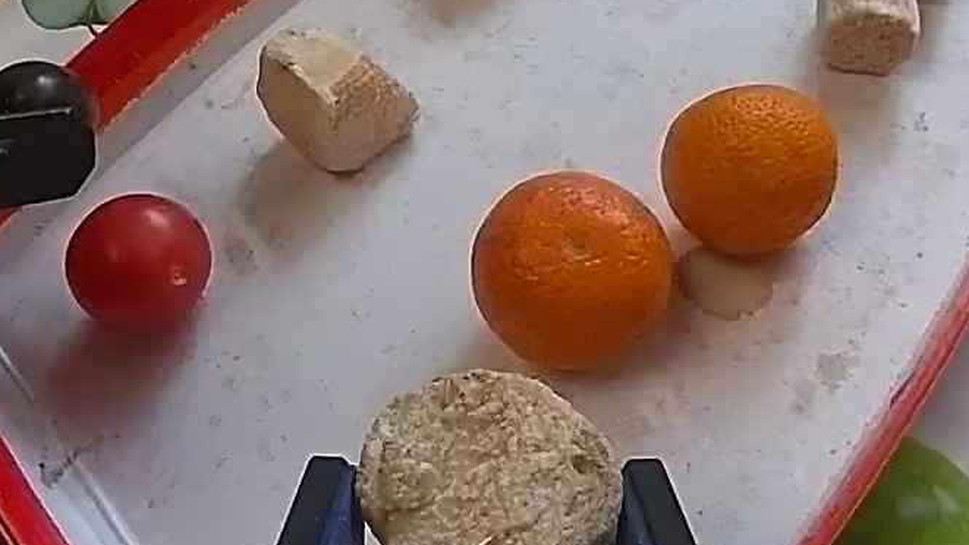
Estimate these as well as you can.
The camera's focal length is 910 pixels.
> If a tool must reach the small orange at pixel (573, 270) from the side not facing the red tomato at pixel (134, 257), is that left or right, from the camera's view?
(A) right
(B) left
(A)
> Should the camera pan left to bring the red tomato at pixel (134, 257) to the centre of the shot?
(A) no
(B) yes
(B)
